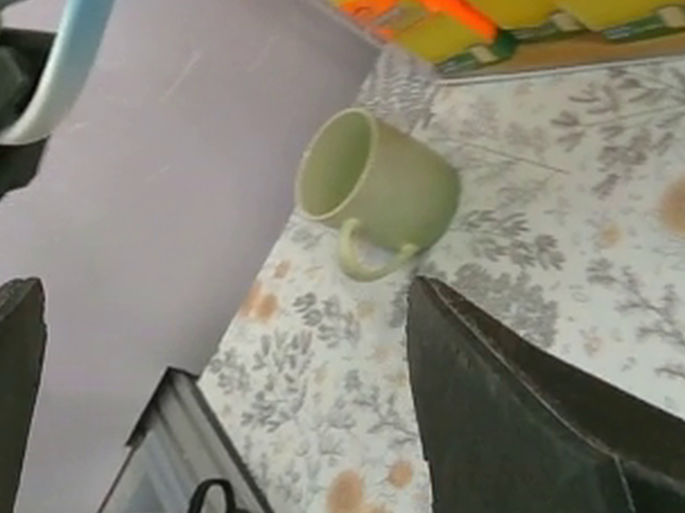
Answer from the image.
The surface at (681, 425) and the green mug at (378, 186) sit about 0.53 m from each other.
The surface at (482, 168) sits 0.65 m from the camera.
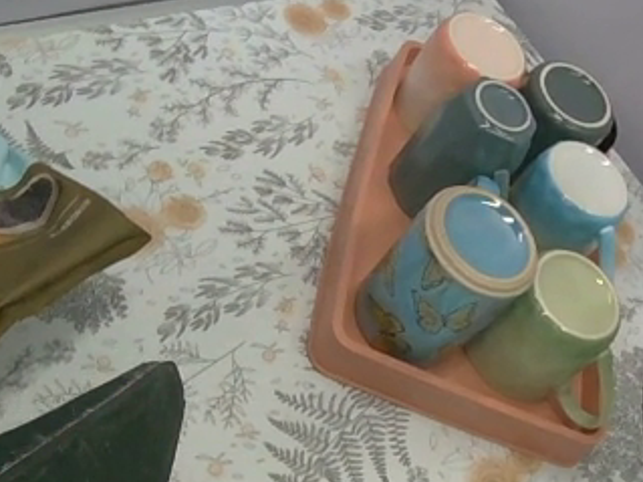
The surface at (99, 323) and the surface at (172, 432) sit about 0.39 m from each other.
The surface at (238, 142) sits 0.64 m from the camera.
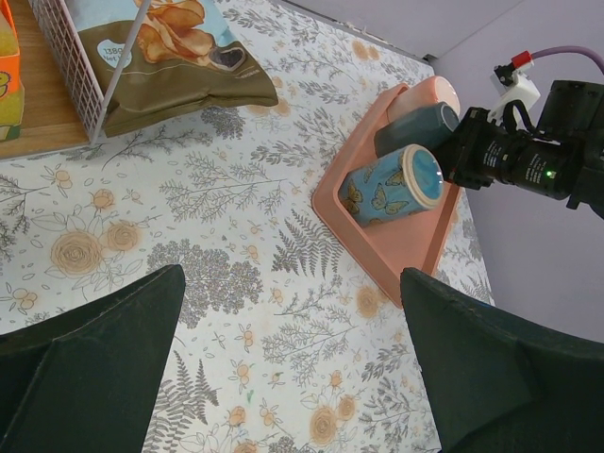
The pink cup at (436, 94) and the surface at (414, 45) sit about 0.29 m from each other.
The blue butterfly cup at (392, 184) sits 0.44 m from the camera.
